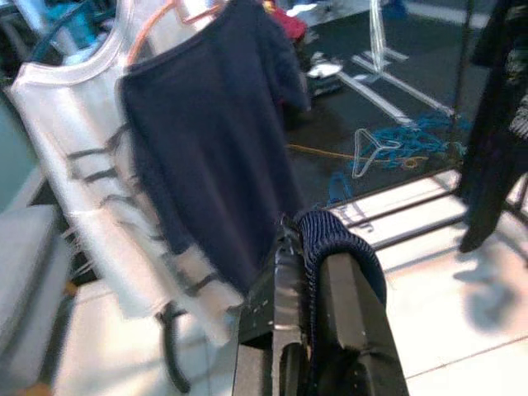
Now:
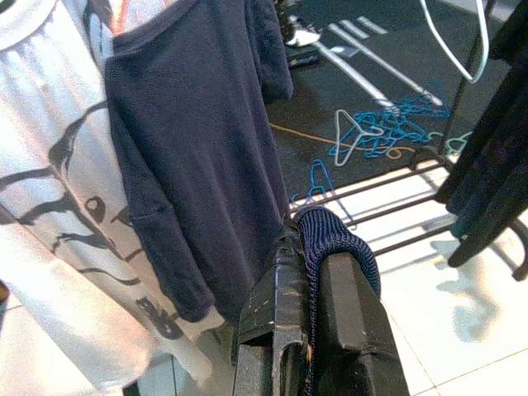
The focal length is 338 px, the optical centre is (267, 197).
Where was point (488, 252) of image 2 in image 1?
[502, 244]
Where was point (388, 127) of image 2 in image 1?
[405, 140]
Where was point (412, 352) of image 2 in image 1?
[424, 337]
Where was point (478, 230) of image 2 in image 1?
[480, 218]
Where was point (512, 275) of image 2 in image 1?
[526, 266]
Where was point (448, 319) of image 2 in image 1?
[461, 307]
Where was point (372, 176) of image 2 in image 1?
[389, 183]
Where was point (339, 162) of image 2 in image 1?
[358, 173]
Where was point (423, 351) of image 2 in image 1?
[435, 335]
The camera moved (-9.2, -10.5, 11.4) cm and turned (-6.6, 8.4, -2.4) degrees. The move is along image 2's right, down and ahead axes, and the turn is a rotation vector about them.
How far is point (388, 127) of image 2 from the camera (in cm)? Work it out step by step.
Same point in image 1: (405, 140)
Lens distortion: small
Without the rotation = (405, 140) rotated by (6.6, -8.4, 2.4) degrees = (356, 107)
Disparity in x = 356 - 388 = -32 px
Pixels from centre = 356 - 267 = 89 px
Depth = (focal length × move right - pixels from centre × move ahead) / disparity = (338 × (-9.2) - 89 × 11.4) / (-32) = (-3109.6 - 1014.6) / (-32) = -4124.2 / (-32) = 128.9 cm
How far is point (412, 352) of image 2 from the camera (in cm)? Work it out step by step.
Same point in image 1: (424, 337)
Lens distortion: small
Without the rotation = (424, 337) rotated by (6.6, -8.4, 2.4) degrees = (358, 292)
Disparity in y = 292 - 352 = -60 px
Pixels from centre = 292 - 197 = 95 px
Depth = (focal length × move down - pixels from centre × move ahead) / disparity = (338 × (-10.5) - 95 × 11.4) / (-60) = (-3549 - 1083) / (-60) = -4632 / (-60) = 77.2 cm
